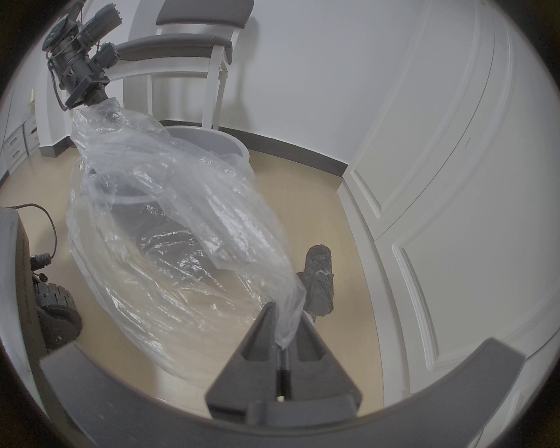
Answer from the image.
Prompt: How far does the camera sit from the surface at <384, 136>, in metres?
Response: 0.412 metres

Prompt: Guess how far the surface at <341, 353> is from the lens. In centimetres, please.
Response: 25.0 centimetres

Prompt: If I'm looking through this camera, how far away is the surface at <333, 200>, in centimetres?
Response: 67.6 centimetres

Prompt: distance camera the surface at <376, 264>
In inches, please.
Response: 15.2 inches

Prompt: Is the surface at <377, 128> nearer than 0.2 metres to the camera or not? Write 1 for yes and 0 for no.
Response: 0

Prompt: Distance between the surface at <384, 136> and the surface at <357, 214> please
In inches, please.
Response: 11.9 inches

